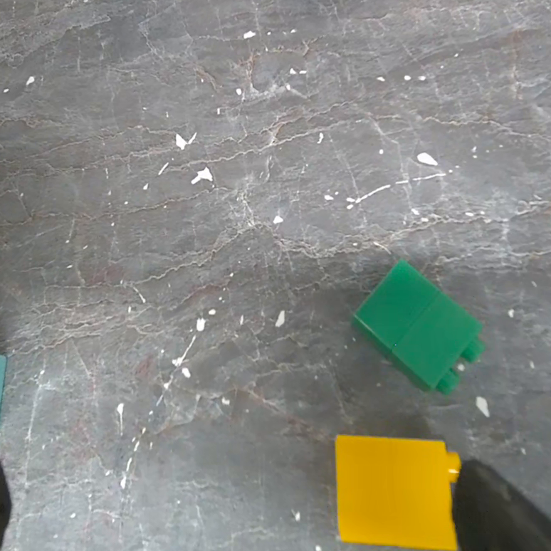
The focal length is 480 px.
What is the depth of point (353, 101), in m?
0.252
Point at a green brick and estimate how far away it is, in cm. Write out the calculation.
Pixel: (425, 332)
Edge pixels: (394, 362), (448, 298)
Apparent span = √((448 - 394)² + (362 - 298)²) = 84 px
Actual span ≈ 3.3 cm
Depth = focal length · actual span / apparent span = 480 · 3.3 / 84 = 18.9 cm
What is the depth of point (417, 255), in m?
0.215
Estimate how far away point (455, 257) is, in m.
0.212
